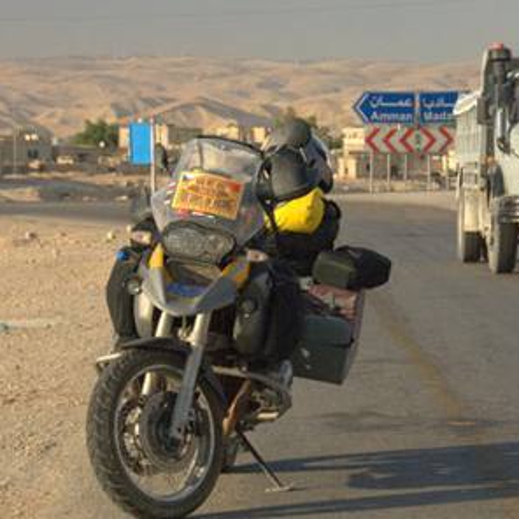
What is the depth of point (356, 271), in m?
6.34
